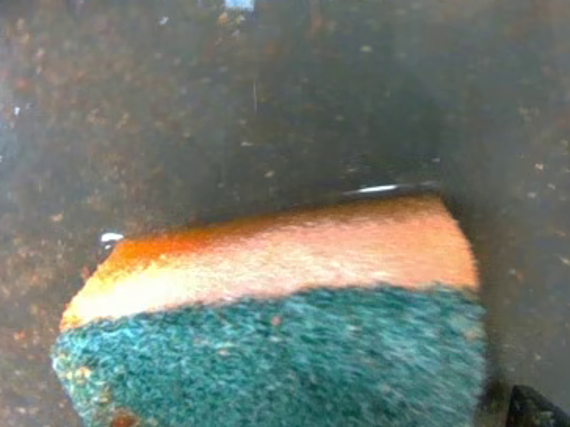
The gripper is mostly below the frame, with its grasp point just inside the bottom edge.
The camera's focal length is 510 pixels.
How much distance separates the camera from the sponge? Around 6.5 cm.
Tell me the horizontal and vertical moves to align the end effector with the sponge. 0.8 cm to the left, then 3.0 cm up.
